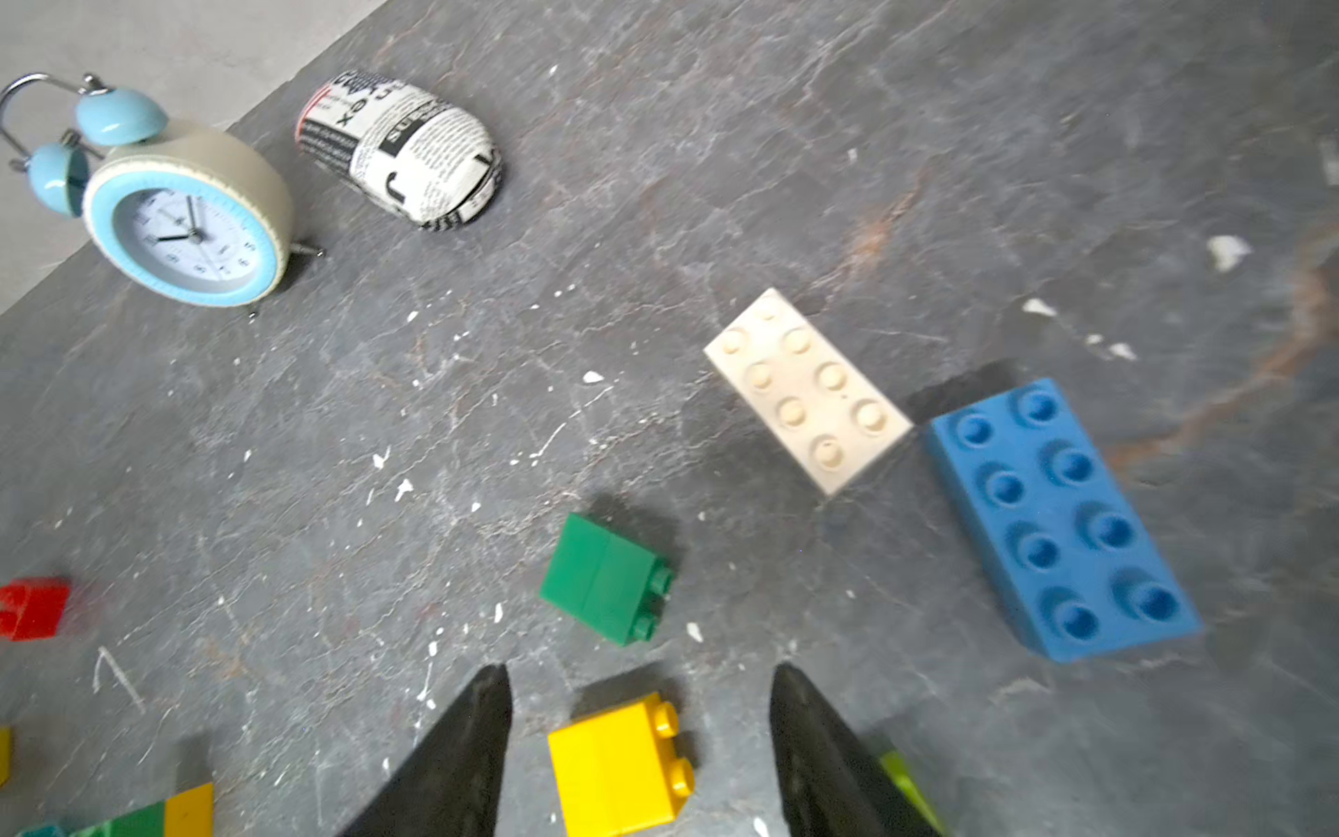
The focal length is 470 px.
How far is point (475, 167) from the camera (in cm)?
23.2
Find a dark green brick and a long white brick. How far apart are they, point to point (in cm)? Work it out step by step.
Dark green brick: pixel (605, 579), depth ≈ 16.8 cm
Long white brick: pixel (805, 388), depth ≈ 15.3 cm
Difference across the image ≈ 9.1 cm
Depth difference = 16.8 - 15.3 = 1.5 cm
Straight-line distance = sqrt(difference across the image^2 + depth difference^2) = sqrt(9.1^2 + 1.5^2) = 9.2 cm
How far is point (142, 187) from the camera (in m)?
0.231
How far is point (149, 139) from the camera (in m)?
0.234
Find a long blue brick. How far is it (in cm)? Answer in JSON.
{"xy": [1058, 522], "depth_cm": 12.1}
